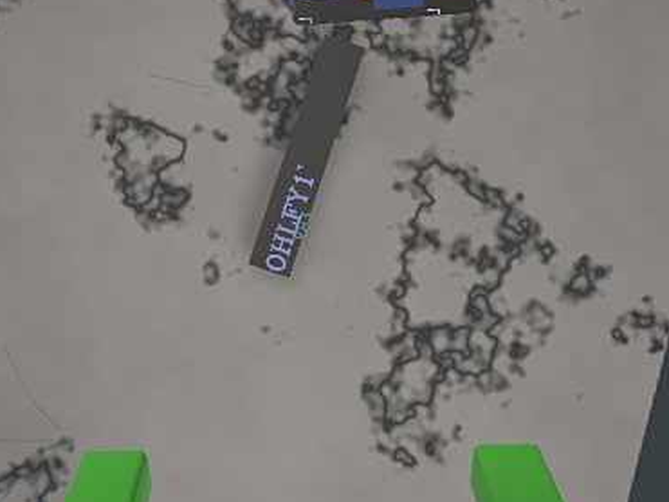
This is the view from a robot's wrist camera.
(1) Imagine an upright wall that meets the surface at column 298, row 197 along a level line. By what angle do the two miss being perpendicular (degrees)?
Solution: 0
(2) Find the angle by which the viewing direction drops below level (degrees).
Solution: 84
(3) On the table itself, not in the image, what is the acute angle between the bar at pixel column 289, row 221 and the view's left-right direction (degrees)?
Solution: 72
